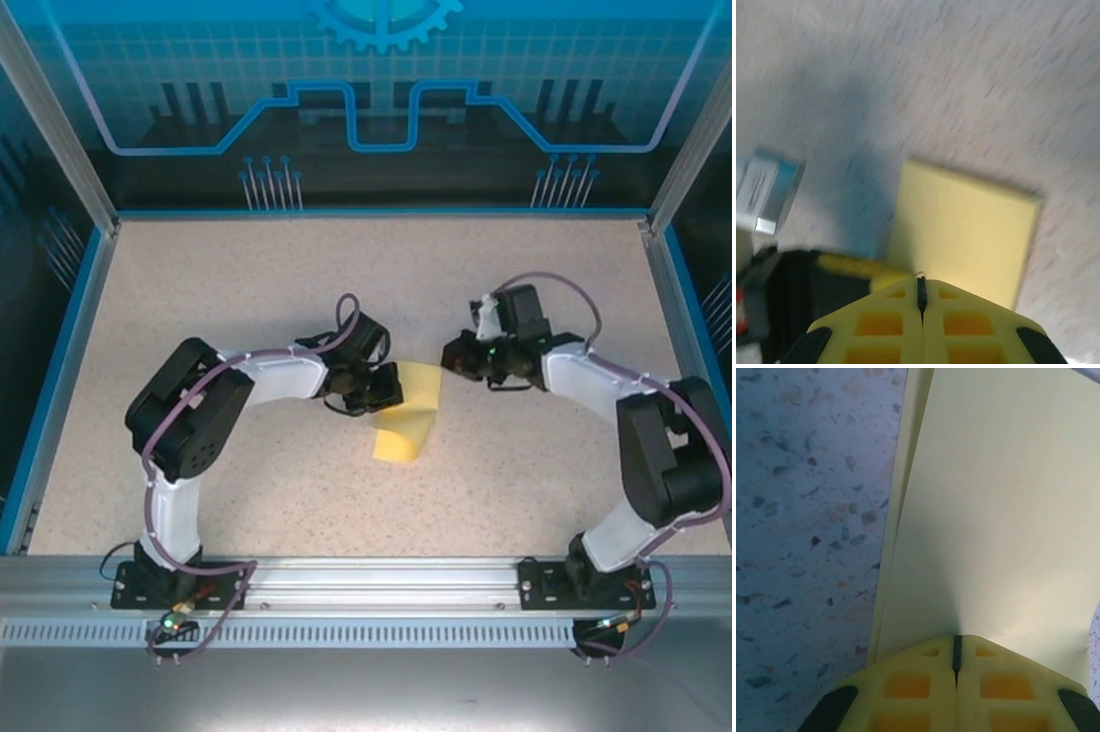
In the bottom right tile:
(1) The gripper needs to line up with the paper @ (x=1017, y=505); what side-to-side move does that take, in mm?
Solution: right by 17mm
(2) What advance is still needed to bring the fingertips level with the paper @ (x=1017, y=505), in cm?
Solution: 1.8cm
